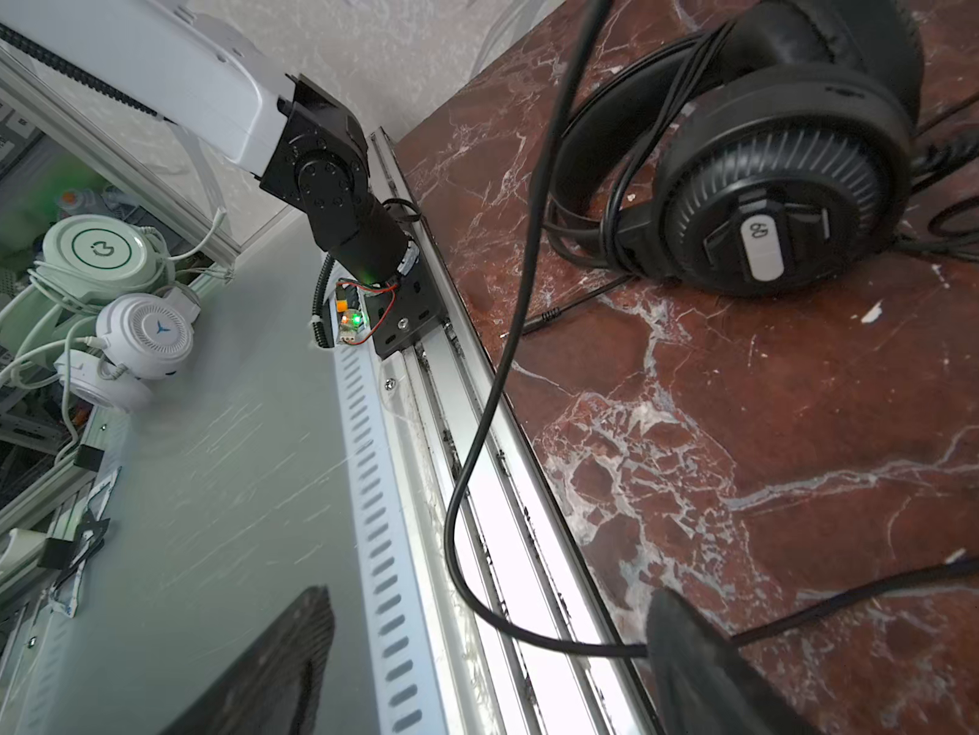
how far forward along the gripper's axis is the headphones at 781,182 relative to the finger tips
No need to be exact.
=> 0.12 meters.
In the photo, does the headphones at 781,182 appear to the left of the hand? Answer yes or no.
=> No.
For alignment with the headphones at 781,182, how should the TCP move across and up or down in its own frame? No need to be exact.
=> 0.12 meters to the right, 0.08 meters up.
